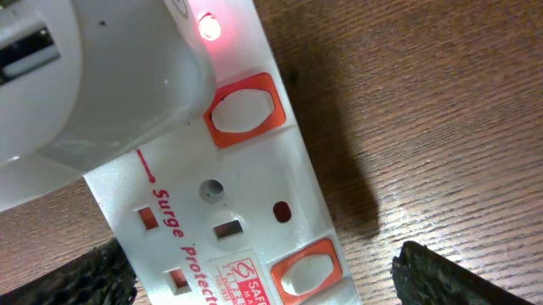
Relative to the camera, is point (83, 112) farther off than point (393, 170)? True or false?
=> False
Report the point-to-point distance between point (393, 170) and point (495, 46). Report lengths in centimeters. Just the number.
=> 5.3
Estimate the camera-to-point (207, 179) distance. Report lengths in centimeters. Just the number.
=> 8.3
